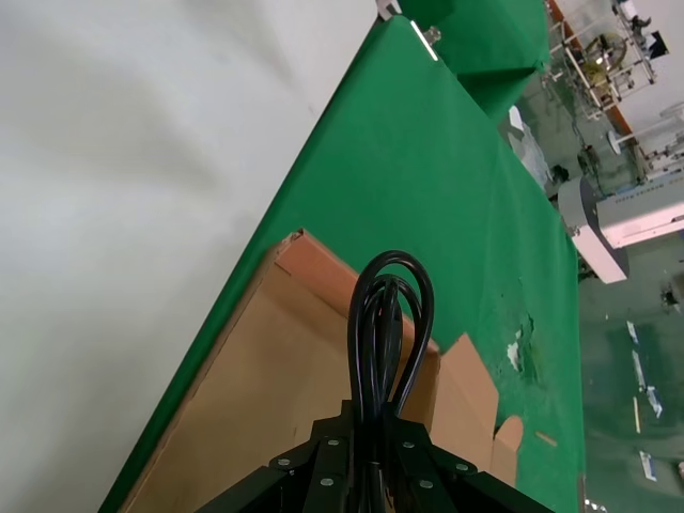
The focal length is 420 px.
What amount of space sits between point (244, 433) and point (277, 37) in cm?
39.6

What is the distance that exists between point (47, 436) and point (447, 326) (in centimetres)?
39.6

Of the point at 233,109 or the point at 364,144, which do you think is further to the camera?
the point at 364,144

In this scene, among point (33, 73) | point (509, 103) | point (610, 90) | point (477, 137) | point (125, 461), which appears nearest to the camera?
point (125, 461)

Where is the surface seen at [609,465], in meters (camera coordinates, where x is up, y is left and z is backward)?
(-1.242, -1.599, -2.493)

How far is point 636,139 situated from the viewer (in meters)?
5.548

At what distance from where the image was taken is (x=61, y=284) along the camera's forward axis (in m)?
0.243

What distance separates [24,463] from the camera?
0.682 feet

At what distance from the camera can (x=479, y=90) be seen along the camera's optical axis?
1.236m

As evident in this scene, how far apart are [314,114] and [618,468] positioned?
3.077 metres

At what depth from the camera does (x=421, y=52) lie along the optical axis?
0.685 metres

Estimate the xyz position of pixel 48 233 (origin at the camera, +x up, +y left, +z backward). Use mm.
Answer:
(15, 176, -247)

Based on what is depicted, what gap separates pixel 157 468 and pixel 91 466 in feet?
0.123

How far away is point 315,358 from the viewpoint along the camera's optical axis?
35.6 centimetres

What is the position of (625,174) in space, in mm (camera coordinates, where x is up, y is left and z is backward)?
(1141, -3796, -5589)

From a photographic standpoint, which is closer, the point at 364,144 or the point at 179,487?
the point at 179,487

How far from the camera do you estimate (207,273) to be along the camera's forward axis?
310mm

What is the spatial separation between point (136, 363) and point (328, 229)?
215mm

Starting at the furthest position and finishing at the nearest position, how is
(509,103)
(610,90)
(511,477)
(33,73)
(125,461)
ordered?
(610,90), (509,103), (511,477), (33,73), (125,461)

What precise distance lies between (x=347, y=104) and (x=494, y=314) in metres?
0.342

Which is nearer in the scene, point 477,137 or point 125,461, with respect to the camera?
point 125,461

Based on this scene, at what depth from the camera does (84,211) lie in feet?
0.868

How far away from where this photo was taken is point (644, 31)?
186.22 inches
